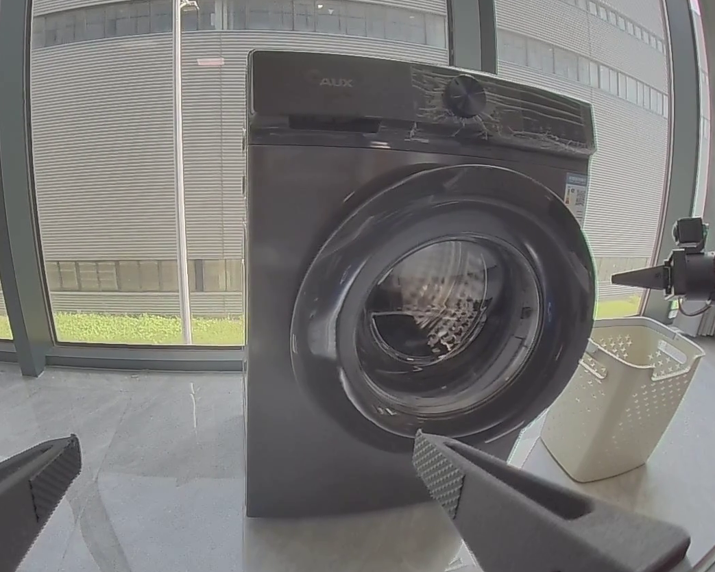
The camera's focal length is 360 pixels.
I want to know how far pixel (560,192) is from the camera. 0.58 m
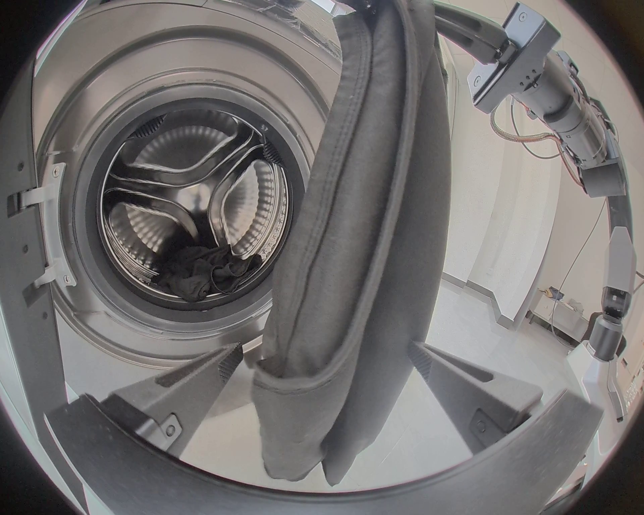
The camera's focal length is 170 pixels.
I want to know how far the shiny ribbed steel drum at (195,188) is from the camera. 0.35 m
